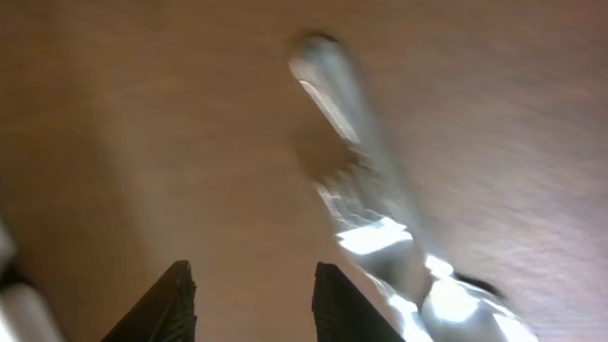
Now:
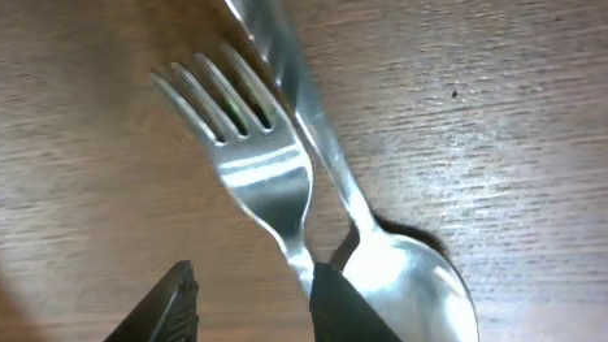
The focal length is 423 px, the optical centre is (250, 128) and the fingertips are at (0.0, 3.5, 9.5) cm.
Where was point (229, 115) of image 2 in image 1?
[354, 205]
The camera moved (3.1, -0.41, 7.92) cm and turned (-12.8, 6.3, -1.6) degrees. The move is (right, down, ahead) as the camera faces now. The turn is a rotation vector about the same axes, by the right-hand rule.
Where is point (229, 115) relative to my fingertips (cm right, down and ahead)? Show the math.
Match in image 1: (354, 205)
Lens distortion: small
Without the rotation = (354, 205) rotated by (12.8, -6.3, 1.6) degrees = (304, 111)
Shift in x = 304 - 229 = 75 px
Pixels from centre = 304 - 250 = 54 px
Depth = (focal length * move right - pixels from centre * move ahead) / shift = (423 * 3.1 - 54 * 7.92) / 75 = (1311.3 - 427.68) / 75 = 883.62 / 75 = 11.8 cm
Right of the camera = (x - centre x) * depth / focal length = (229 - 250) * 11.8 / 423 = -0.6 cm
Down from the camera = (y - centre y) * depth / focal length = (115 - 128) * 11.8 / 423 = -0.4 cm
Offset = (right, down, depth) - fingertips = (-0.6, -0.4, 11.8) - (0.0, 3.5, 9.5) = (-0.6, -3.9, 2.3) cm
Would closing now pinch that exact spot? no
